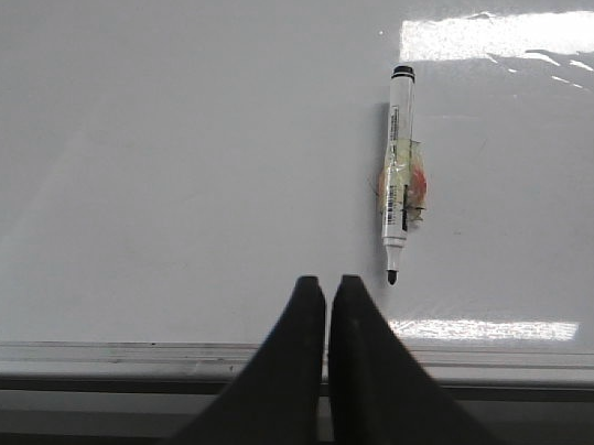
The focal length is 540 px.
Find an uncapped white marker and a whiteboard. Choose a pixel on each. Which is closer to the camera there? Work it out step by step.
Uncapped white marker: pixel (395, 175), depth ≈ 33.2 cm
Whiteboard: pixel (175, 139), depth ≈ 36.6 cm
Depths: 33.2 < 36.6
Answer: uncapped white marker
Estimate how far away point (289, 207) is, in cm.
34.7
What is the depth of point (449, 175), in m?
0.35
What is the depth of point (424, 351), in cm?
31.5
